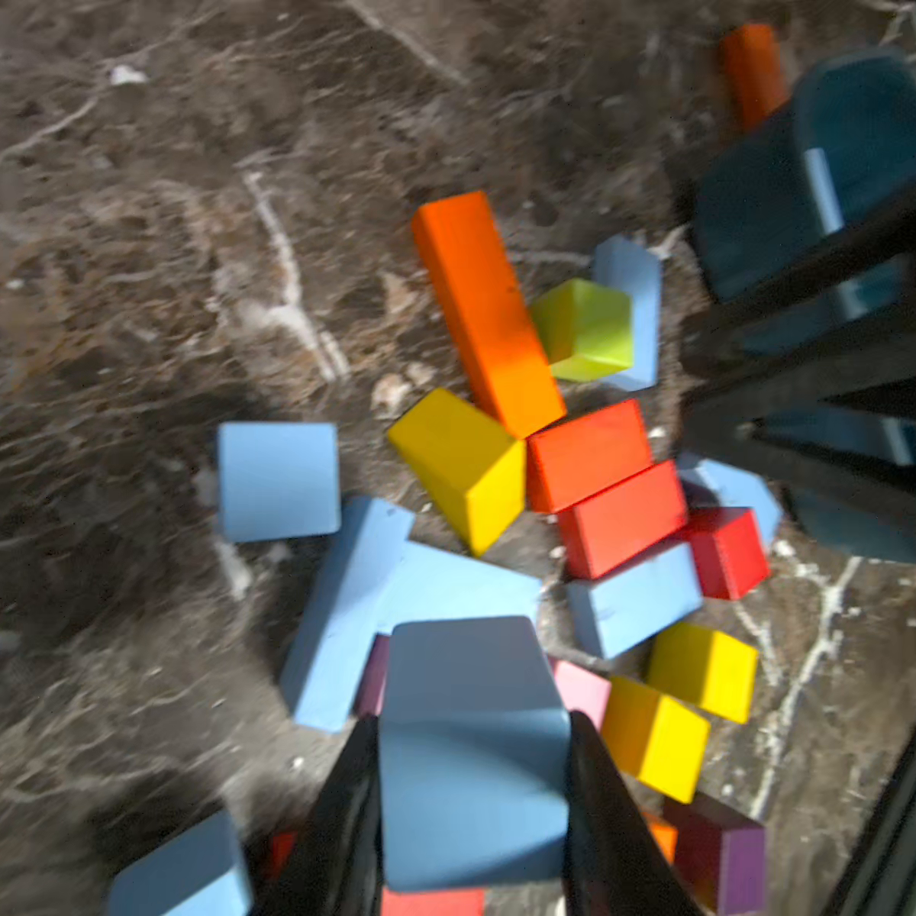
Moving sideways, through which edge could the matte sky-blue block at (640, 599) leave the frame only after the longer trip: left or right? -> Left
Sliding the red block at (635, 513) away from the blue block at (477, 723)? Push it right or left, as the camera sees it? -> Right
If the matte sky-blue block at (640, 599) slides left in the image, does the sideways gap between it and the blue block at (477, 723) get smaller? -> Yes
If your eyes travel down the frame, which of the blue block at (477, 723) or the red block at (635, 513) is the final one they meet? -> The blue block
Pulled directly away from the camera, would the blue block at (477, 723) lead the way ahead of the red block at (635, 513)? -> No
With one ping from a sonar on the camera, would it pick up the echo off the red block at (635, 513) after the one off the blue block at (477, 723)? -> Yes
